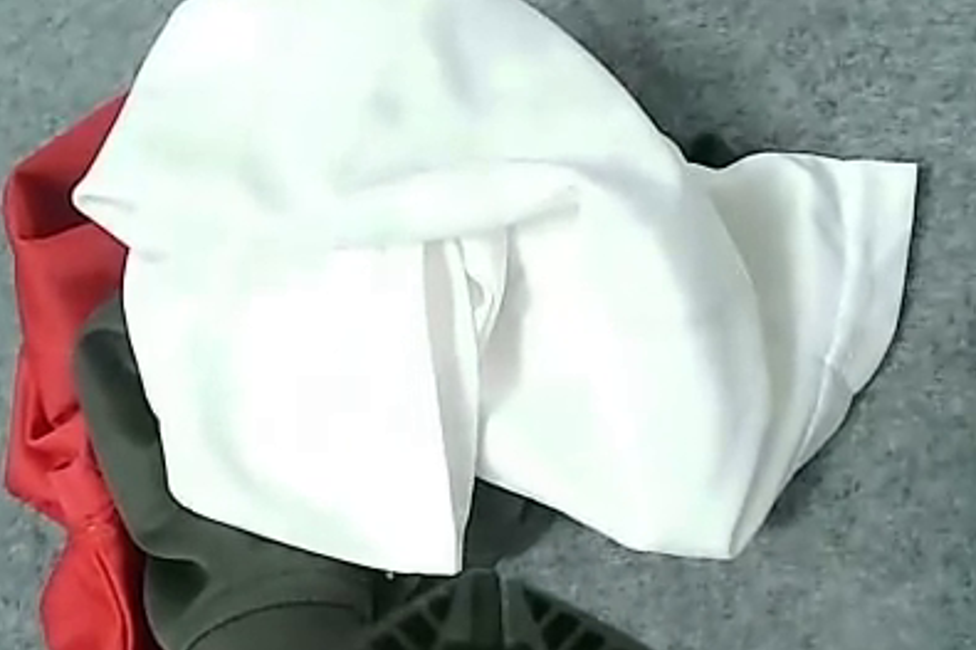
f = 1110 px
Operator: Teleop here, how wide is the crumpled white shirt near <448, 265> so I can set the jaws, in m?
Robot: approx. 0.180 m
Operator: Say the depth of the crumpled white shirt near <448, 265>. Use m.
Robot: approx. 0.254 m
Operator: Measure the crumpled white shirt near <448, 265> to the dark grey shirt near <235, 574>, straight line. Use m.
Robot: approx. 0.088 m
